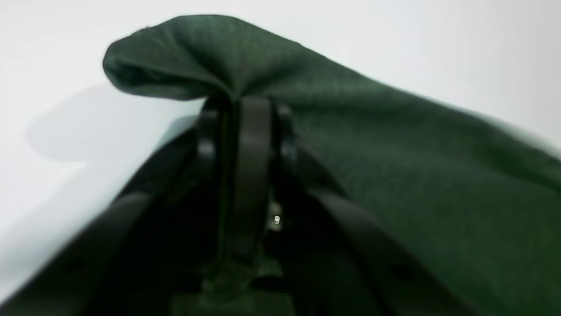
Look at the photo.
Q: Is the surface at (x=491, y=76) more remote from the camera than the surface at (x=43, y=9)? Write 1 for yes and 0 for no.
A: 1
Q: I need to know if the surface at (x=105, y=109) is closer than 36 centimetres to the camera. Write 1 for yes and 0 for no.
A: 1
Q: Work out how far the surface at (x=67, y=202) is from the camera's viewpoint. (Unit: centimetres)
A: 14.0 centimetres
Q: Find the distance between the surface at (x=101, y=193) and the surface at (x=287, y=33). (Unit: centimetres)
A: 12.6 centimetres
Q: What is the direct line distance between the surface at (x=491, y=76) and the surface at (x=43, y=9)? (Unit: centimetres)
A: 27.2 centimetres
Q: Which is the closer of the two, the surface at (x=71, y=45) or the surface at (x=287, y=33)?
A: The surface at (x=71, y=45)
